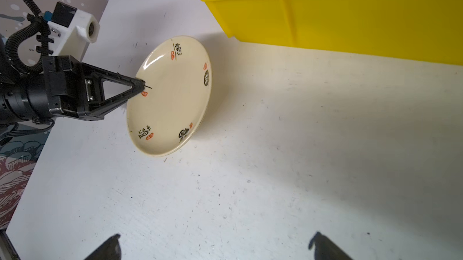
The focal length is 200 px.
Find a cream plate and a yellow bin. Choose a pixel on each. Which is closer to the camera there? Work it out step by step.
Cream plate: pixel (165, 112), depth ≈ 29.9 cm
Yellow bin: pixel (407, 11), depth ≈ 14.5 cm
Depths: 14.5 < 29.9
Closer to the camera: yellow bin
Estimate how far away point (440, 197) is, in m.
0.154
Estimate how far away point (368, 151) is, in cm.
18.4
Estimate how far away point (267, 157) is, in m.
0.228
